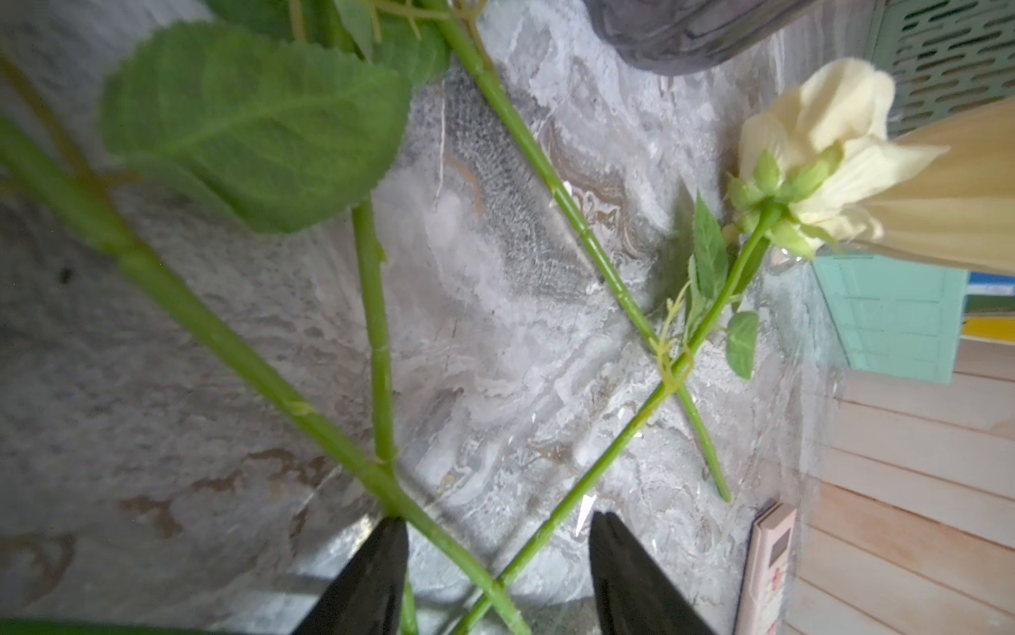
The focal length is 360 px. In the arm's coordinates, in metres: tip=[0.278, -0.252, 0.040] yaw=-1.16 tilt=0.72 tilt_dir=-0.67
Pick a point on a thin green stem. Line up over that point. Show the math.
Thin green stem: pixel (79, 208)
Going straight down, the gripper lands at: (450, 480)
Error right in the image ≈ -0.070 m
Error up in the image ≈ 0.074 m
Image right, in the arm's axes = (cos(yaw), sin(yaw)) = (cos(-1.16), sin(-1.16)) = (0.399, -0.917)
Image up, in the arm's axes = (-sin(yaw), cos(yaw)) = (0.917, 0.399)
Move = error right · image right + error up · image up = -0.070 · (0.399, -0.917) + 0.074 · (0.917, 0.399) = (0.040, 0.094) m
New position = tip + move = (0.278, -0.252) + (0.040, 0.094) = (0.318, -0.158) m
Length of the move = √(0.040² + 0.094²) = 0.102 m
Lined up already (within 0.02 m)? 0.102 ≥ 0.02, so no
